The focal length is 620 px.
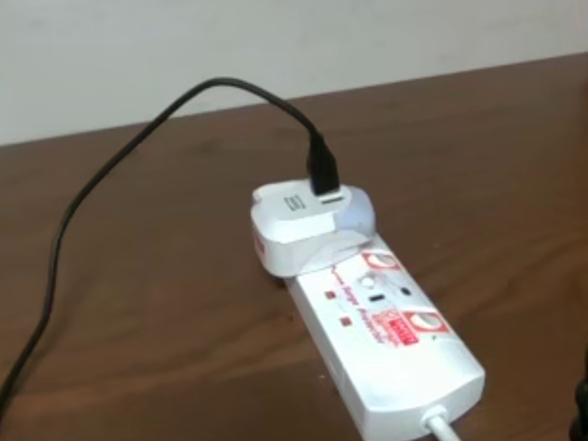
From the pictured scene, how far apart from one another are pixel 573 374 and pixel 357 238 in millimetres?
129

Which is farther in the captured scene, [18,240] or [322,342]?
[18,240]

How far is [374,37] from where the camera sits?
64.2 centimetres

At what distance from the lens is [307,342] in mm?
345

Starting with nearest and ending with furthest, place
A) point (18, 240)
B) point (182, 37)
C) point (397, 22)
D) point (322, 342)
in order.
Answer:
1. point (322, 342)
2. point (18, 240)
3. point (182, 37)
4. point (397, 22)

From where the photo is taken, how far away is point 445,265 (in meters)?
0.40

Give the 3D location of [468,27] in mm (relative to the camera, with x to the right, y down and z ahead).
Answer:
(186, -207, 669)

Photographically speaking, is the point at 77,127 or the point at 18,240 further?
the point at 77,127

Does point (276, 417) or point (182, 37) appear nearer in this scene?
point (276, 417)

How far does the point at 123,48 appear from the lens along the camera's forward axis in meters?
0.57

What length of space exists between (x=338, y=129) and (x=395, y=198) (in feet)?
0.43

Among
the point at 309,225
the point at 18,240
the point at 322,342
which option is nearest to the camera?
the point at 322,342

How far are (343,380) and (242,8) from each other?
404 mm

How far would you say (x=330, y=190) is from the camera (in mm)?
364

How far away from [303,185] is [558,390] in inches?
6.74

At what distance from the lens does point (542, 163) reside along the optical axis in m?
0.50

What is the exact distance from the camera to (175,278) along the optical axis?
0.40m

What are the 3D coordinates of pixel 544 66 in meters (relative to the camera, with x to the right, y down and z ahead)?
(0.273, -0.169, 0.688)

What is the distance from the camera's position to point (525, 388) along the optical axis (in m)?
0.31

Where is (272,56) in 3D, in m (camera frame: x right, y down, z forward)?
(-0.022, -0.165, 0.619)

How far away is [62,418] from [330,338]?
5.47 inches

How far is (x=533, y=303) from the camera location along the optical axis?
0.36 meters

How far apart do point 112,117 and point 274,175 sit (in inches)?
7.79
